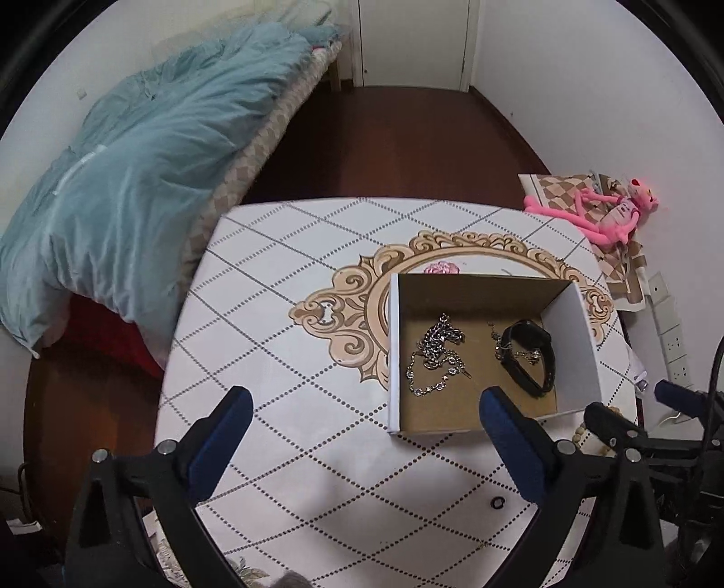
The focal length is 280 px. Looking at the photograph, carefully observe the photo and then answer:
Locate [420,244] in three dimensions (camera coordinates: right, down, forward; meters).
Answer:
(0.066, -0.075, 0.317)

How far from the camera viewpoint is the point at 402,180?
1.049 m

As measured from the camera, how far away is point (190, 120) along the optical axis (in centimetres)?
29.9

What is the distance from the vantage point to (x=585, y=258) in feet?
0.998

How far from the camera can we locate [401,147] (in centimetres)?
117.5

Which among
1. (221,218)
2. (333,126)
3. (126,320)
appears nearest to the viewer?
(126,320)

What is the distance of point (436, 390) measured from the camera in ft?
0.778

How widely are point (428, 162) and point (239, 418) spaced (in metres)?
1.279

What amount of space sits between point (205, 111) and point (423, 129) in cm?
129.2

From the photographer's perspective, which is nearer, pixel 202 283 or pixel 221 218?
pixel 202 283

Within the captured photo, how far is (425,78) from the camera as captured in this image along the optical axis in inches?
62.88

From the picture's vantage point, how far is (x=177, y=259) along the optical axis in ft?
0.957

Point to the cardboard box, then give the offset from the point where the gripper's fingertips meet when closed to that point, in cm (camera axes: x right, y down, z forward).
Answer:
(584, 330), offset (19.4, -1.4, 5.7)

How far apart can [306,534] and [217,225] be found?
15.66 inches

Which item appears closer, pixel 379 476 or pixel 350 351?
pixel 379 476

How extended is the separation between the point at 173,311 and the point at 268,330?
13.6cm

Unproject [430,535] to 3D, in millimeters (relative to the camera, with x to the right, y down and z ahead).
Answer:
(57, 198, 175)

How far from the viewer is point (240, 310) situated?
0.284 meters
